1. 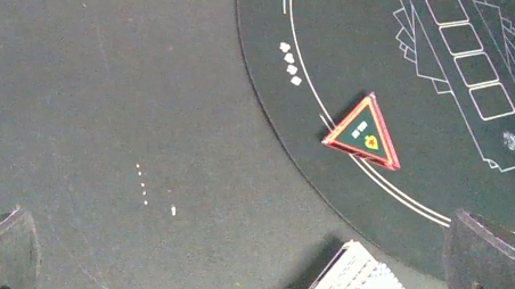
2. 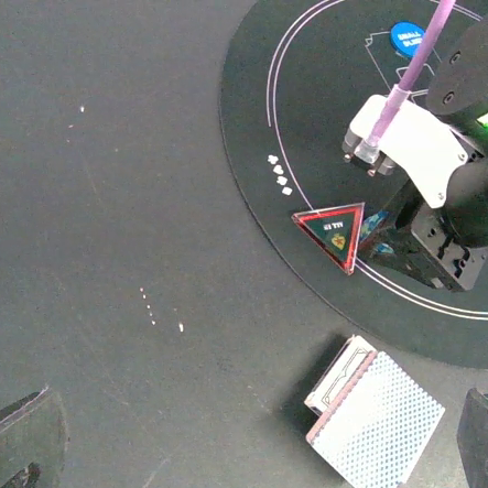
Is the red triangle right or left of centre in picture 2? right
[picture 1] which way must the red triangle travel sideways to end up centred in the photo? left
